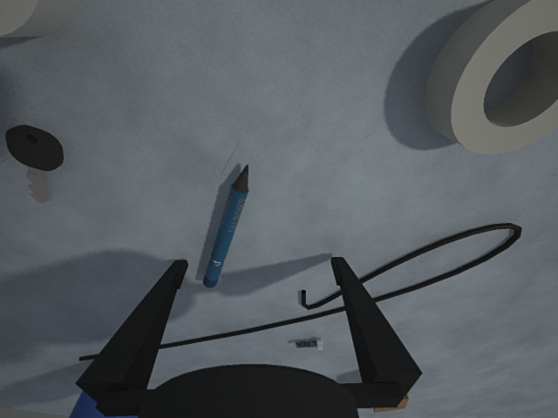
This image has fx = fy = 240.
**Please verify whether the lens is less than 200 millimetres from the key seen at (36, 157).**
Yes

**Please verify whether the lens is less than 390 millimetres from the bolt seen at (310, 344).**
Yes

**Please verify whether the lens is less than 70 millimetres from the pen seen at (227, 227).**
No

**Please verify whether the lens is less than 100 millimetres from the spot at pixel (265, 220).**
No

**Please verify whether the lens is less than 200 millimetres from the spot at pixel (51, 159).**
Yes

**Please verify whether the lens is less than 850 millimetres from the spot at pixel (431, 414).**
Yes

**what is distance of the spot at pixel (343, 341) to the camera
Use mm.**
244

